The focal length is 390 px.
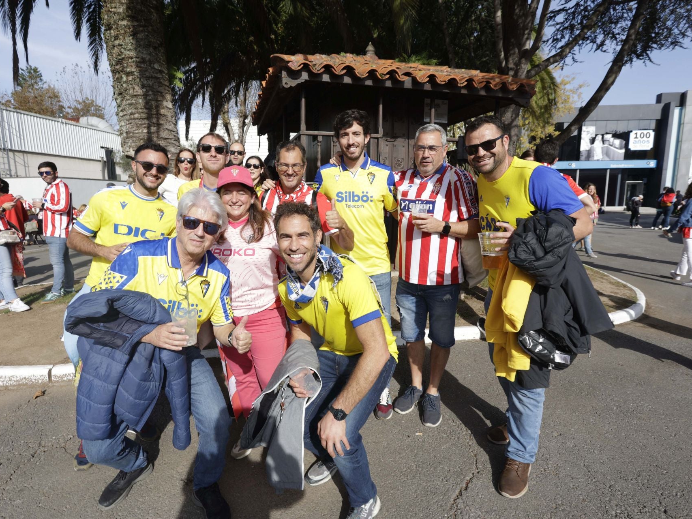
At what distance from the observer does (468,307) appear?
224 inches

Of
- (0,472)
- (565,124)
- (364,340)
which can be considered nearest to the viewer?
(364,340)

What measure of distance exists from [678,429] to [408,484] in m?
2.18

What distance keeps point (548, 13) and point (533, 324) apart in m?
9.60

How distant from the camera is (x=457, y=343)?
4.73 m

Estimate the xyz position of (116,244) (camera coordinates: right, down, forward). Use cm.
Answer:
(-168, -11, 285)

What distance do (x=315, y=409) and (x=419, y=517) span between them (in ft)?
2.73

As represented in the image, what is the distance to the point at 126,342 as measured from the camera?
6.68 ft

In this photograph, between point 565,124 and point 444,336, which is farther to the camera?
point 565,124

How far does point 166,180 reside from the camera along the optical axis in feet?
13.3

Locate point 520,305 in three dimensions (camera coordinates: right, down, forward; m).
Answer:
(0.99, 0.26, 2.26)

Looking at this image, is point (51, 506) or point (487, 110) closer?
point (51, 506)

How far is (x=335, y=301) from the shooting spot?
2.29 metres

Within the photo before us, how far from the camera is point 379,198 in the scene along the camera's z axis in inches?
129

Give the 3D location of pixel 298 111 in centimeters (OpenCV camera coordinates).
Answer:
(-96, -298, 794)

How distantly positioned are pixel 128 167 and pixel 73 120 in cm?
1792

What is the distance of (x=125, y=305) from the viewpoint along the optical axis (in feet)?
6.57

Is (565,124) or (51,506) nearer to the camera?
(51,506)

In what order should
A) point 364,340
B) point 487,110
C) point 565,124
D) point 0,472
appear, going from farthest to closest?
1. point 565,124
2. point 487,110
3. point 0,472
4. point 364,340

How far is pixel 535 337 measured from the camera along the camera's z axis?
2.25m

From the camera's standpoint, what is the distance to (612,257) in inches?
422

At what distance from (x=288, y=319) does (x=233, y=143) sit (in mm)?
2603

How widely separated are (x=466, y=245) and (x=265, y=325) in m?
1.65
